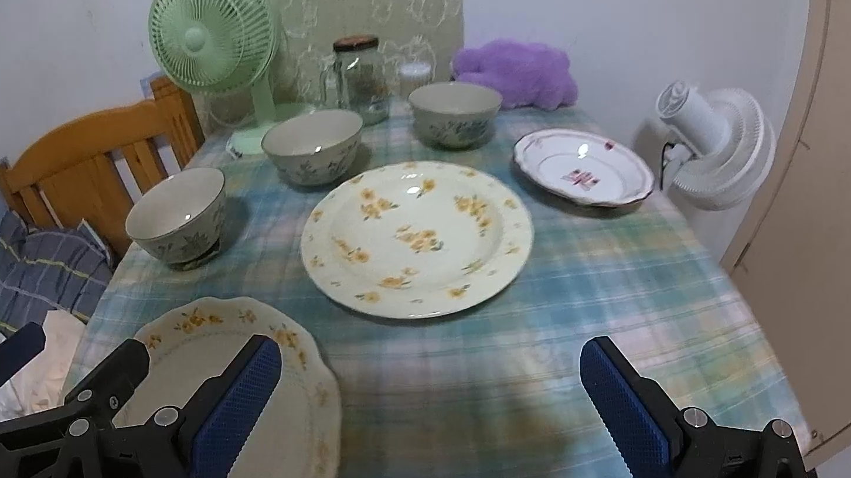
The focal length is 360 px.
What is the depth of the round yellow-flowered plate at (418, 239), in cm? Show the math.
Physical size ≈ 20.1 cm
Edge pixels: (300, 240), (533, 240)
Size in the image = 533 - 300 = 233 px
Depth = focal length · physical size / size in the image = 360 · 20.1 / 233 = 31.1 cm
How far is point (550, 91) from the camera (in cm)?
56.6
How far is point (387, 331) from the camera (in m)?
0.27
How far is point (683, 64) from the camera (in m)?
0.62
